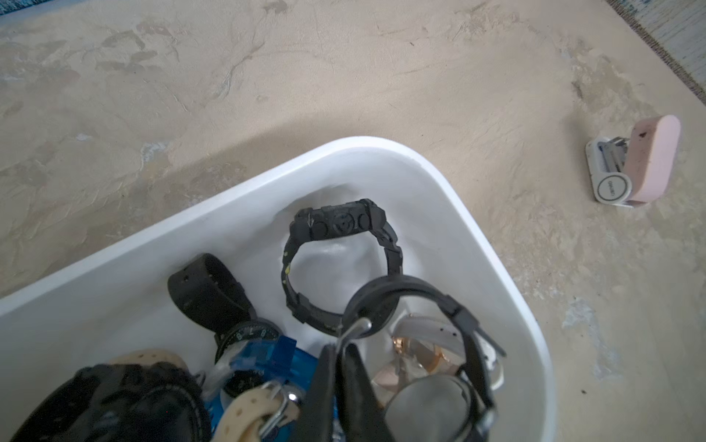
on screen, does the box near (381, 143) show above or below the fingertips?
above

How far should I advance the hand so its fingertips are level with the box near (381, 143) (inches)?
about 2.7 in

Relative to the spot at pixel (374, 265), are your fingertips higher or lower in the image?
lower

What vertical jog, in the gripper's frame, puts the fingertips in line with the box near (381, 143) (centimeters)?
up 6.1 cm

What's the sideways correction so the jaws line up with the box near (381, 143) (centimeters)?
right 2.1 cm

